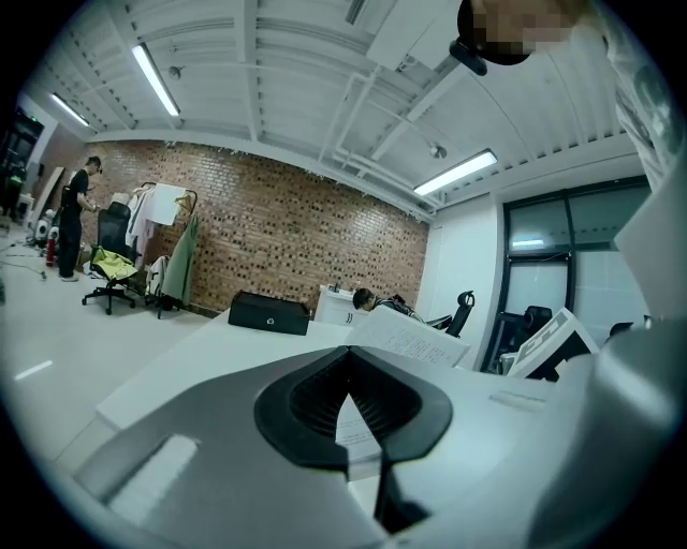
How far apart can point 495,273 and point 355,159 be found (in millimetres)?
2475

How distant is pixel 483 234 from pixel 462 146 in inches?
48.68

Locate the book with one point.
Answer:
[413,341]

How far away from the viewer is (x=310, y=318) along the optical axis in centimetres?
223.7

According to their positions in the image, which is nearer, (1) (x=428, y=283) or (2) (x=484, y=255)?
(2) (x=484, y=255)

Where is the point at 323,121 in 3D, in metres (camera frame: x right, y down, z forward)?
(-0.296, -1.951, 1.671)

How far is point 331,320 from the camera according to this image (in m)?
1.880

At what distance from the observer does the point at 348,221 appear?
242.4 cm

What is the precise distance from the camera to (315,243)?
88.89 inches

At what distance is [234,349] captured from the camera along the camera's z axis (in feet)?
0.942

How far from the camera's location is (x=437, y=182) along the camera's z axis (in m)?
1.787

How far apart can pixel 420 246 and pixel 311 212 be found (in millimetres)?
2053

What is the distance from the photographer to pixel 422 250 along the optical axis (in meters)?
2.919

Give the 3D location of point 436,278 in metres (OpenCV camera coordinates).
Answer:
(1.553, 0.146, 2.574)

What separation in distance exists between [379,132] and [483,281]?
2392 millimetres

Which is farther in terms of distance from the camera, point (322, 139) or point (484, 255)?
point (322, 139)

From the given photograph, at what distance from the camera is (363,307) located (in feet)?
5.157

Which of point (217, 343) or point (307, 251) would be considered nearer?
point (217, 343)
